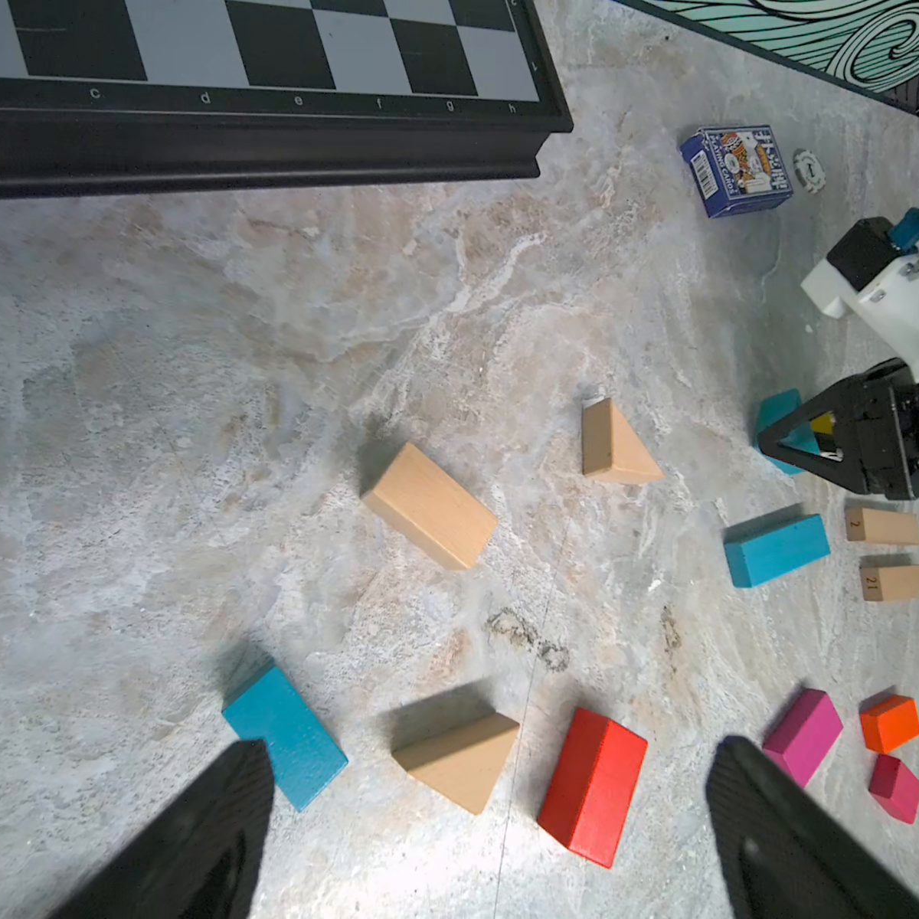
Input: If the red block @ (590, 796) and the pink cube @ (799, 744) traded places, would the red block @ (590, 796) end up to the right or left of the pink cube @ (799, 744)?
Output: Right.
Input: Suppose the red block @ (590, 796) and the pink cube @ (799, 744) swapped spots. In the image, which side of the red block @ (590, 796) would the pink cube @ (799, 744) then be on: left or right?
Output: Left.
